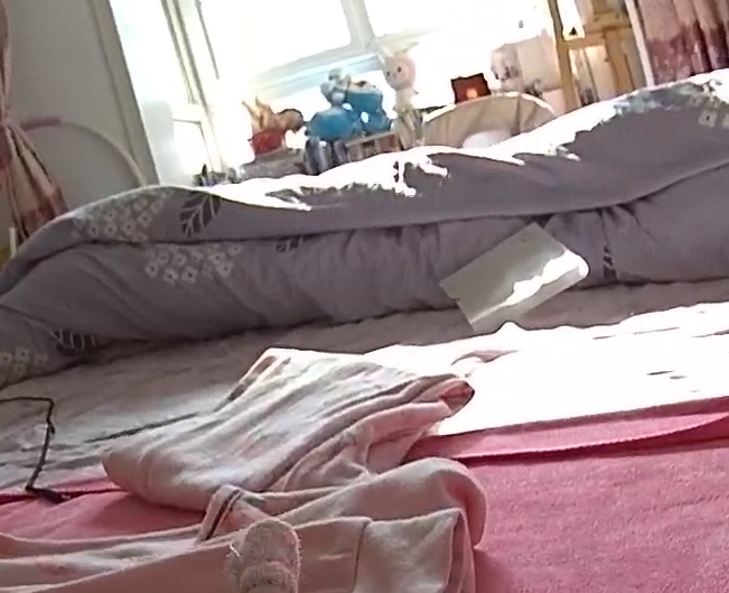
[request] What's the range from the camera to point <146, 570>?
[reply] 32.3 centimeters
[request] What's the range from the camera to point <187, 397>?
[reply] 84.1 centimeters
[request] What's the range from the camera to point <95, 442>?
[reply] 73.2 centimeters
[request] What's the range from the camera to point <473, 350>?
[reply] 77.5 centimeters
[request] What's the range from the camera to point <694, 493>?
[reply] 37.2 centimeters
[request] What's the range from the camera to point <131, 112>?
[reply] 269.6 centimeters
